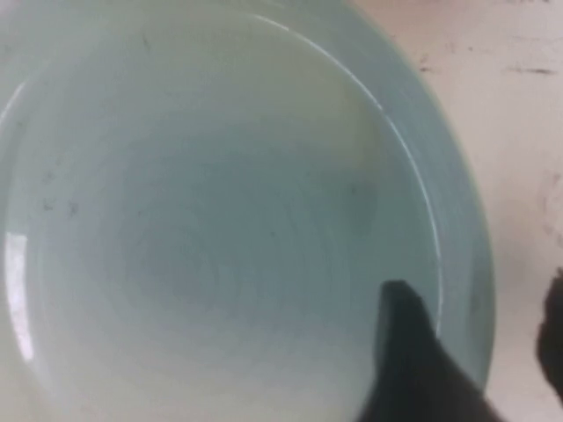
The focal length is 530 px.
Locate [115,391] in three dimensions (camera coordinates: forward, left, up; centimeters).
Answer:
(18.3, 5.4, -6.0)

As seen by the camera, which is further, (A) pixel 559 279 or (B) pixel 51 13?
(B) pixel 51 13

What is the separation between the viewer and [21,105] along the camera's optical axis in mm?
198

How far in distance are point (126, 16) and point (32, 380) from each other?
0.433 feet

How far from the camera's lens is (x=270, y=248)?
16.4cm

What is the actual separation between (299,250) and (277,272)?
0.01 metres

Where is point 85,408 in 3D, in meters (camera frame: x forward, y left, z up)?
(0.186, 0.065, -0.067)

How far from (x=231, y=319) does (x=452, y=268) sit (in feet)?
0.23

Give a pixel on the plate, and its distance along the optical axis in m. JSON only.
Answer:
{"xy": [221, 221], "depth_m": 0.169}

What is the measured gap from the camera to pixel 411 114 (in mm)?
154

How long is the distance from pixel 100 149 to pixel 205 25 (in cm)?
5.6

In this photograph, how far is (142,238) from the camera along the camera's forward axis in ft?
0.59

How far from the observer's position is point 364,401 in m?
0.15

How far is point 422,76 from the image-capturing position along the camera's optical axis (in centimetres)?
15.3

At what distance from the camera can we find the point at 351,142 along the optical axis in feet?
0.52

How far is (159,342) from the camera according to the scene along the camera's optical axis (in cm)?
17.7
